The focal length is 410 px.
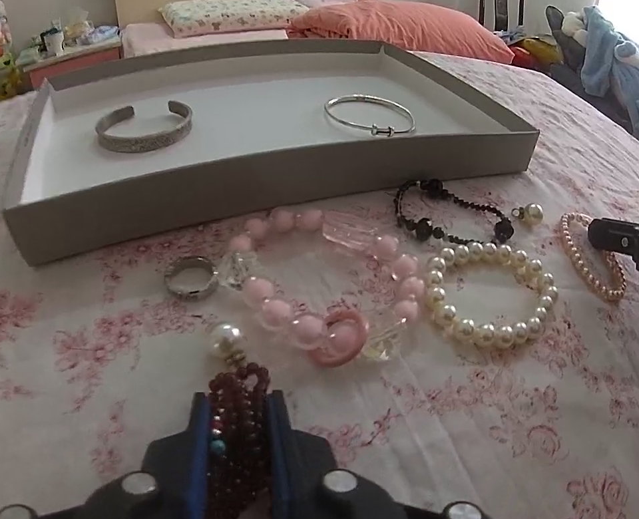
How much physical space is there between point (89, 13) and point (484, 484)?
2310 millimetres

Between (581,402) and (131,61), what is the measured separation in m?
0.38

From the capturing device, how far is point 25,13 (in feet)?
4.54

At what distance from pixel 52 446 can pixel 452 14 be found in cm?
163.4

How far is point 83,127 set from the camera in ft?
0.84

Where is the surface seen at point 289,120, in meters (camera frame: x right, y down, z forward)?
(-0.018, -0.097, 0.276)

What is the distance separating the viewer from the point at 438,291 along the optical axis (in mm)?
166

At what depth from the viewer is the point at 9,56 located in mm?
1365

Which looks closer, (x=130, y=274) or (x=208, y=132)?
(x=130, y=274)

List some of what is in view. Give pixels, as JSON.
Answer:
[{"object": "black bead bracelet", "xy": [450, 211]}, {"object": "silver ring", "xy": [191, 277]}, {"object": "wide engraved silver cuff", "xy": [144, 126]}, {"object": "chunky pink bead bracelet", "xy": [307, 297]}, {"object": "white pearl bracelet", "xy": [494, 290]}, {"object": "dark red bead strand", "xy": [240, 438]}]

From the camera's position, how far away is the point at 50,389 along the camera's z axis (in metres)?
0.12

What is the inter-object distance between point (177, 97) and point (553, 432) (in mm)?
326

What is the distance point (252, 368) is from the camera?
0.13 m

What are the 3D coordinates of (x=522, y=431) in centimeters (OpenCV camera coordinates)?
(8.0, 6.0, 13.1)

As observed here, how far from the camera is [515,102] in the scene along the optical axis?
1.340 ft

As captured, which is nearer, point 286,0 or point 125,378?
point 125,378

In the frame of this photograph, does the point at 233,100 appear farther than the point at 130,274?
Yes

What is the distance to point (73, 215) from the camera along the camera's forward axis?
0.490ft
